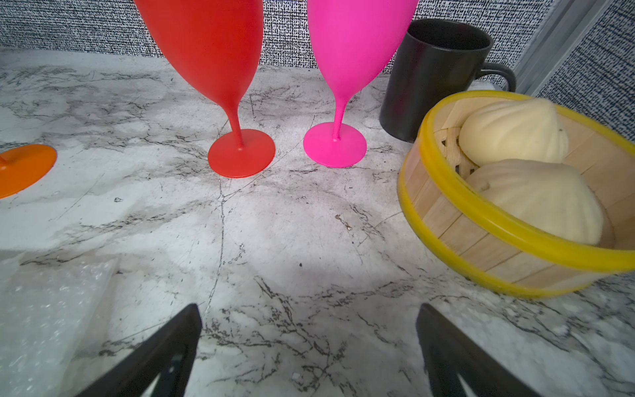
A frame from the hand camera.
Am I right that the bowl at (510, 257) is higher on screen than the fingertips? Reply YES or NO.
YES
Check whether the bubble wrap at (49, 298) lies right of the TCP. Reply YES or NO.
NO
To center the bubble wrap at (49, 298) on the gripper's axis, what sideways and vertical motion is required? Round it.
left: 19 centimeters / down: 5 centimeters
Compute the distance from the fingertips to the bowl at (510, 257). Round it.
14 centimeters
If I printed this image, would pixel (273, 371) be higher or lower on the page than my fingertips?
lower
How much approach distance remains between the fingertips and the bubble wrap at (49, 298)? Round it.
5 centimeters
